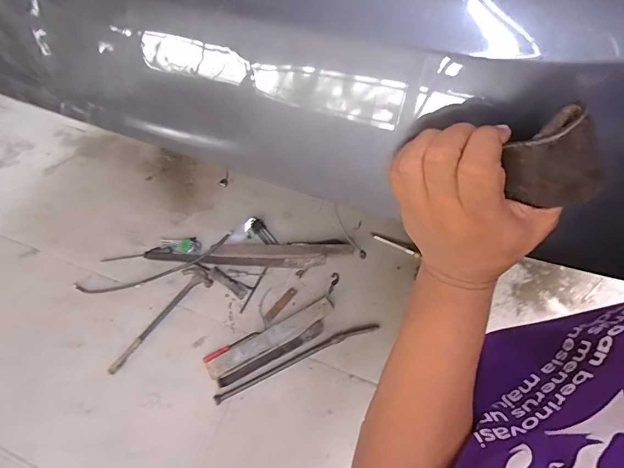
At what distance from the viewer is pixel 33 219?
1.697 meters

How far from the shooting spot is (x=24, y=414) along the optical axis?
4.241 feet

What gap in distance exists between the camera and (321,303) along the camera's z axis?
1409 millimetres

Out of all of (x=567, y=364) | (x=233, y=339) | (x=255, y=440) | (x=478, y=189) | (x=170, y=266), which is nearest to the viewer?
(x=478, y=189)

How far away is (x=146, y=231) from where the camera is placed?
1628 mm

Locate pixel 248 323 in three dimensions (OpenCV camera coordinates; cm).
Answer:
(-22.5, 31.6, 142.4)

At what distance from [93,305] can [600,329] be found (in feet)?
5.225

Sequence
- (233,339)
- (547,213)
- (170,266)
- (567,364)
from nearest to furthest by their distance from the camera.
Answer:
(547,213), (567,364), (233,339), (170,266)

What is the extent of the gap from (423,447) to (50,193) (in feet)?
6.317

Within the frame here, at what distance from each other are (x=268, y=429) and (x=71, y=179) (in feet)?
4.441

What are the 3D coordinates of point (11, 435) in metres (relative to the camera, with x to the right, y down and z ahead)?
(-0.937, 0.630, 1.262)

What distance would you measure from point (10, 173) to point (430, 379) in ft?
7.007

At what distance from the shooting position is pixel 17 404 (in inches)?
51.77

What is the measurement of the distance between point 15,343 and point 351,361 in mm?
1182

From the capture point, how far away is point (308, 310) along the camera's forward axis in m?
1.394

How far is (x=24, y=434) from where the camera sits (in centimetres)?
125.9

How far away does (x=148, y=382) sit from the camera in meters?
1.331

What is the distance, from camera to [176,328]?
4.613 feet

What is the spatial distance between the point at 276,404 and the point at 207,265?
56.3 centimetres

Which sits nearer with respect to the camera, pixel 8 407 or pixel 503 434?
pixel 503 434

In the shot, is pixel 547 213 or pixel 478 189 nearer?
pixel 478 189

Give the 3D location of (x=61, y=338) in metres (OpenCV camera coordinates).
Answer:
(-0.893, 0.371, 1.440)

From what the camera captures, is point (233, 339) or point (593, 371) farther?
point (233, 339)
